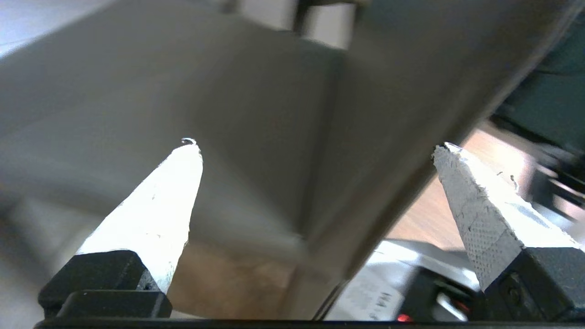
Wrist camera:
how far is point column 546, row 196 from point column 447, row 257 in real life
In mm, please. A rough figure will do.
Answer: 224 millimetres
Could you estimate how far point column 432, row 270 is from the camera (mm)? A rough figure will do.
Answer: 618 millimetres
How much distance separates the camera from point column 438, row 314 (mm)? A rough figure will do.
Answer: 572 millimetres
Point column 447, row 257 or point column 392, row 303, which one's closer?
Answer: point column 392, row 303
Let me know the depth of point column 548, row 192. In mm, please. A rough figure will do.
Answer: 529 millimetres
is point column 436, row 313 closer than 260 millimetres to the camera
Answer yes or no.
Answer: no
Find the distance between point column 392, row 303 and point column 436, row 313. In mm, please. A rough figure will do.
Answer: 101 millimetres
